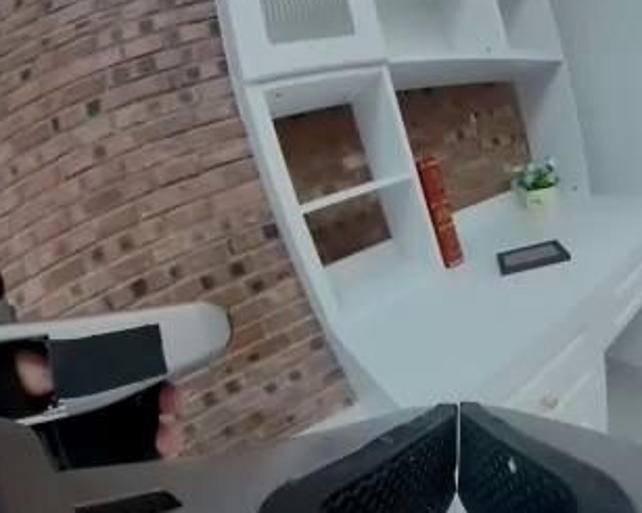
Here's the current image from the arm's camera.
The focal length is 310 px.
I'm trying to figure out if the surface at (316,28) or the surface at (492,367) is closer to the camera. Which?
It looks like the surface at (492,367) is nearer.
What depth does the camera see the surface at (433,130) at, in centimetres? No need to be exact.
Maybe 99 centimetres.
How far is the surface at (540,91) from where the picture was taken, in centimetres? No need to be exact.
It's 86 centimetres away.
I want to know how far the surface at (636,338) is from the surface at (540,91). Answer in centimetres. No need to be exact.
Roughly 105 centimetres.
